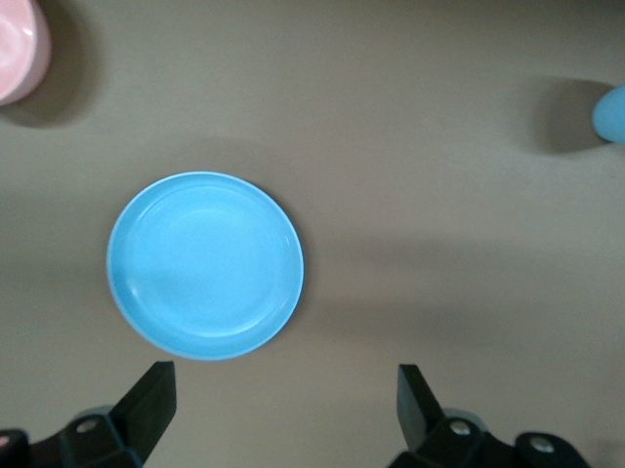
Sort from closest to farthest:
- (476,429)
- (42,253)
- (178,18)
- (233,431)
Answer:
(476,429) → (178,18) → (42,253) → (233,431)

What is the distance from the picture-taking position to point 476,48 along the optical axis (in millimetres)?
382

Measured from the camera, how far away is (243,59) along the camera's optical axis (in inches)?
14.76

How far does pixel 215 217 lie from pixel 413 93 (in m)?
0.242

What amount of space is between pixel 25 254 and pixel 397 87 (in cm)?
43.1

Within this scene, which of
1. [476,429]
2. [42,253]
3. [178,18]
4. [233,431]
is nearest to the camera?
[476,429]

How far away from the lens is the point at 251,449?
1.478 ft

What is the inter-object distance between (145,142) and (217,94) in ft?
0.294

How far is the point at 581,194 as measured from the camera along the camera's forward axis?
412mm

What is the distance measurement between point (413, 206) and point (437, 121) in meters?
0.091

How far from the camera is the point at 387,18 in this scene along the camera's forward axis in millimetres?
373

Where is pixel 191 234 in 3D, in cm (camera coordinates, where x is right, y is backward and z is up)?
(-12.9, -39.7, 0.1)

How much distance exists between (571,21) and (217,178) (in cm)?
39.4

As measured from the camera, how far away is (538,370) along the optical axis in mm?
447

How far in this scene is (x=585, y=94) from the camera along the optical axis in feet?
1.293

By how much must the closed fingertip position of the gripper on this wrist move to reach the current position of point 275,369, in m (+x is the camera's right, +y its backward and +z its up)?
(-0.034, -0.270, -0.094)

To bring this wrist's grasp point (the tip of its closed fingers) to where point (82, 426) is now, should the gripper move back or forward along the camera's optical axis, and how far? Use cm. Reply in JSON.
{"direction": "back", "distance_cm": 6.0}

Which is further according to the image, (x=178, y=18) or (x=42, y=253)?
(x=42, y=253)

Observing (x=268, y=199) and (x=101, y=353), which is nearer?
(x=268, y=199)

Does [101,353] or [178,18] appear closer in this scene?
[178,18]

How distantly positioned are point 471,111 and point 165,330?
0.399 metres

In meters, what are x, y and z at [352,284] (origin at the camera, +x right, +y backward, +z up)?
(0.041, -0.419, -0.054)

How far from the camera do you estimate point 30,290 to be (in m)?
0.407

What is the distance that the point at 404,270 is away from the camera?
0.419m

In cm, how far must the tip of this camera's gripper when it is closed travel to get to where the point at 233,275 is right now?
25.4

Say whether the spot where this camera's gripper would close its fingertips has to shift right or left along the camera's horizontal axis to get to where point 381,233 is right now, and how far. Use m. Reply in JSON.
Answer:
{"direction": "right", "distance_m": 0.083}

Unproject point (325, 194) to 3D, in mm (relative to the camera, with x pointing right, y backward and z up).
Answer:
(11, -401, 44)
